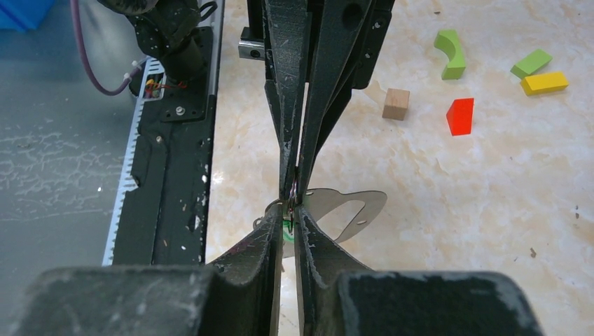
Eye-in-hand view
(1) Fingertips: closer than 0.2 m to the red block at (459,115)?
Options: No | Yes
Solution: No
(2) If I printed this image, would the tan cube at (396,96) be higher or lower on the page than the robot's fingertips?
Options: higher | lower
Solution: higher
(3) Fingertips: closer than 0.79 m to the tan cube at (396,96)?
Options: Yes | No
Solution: Yes
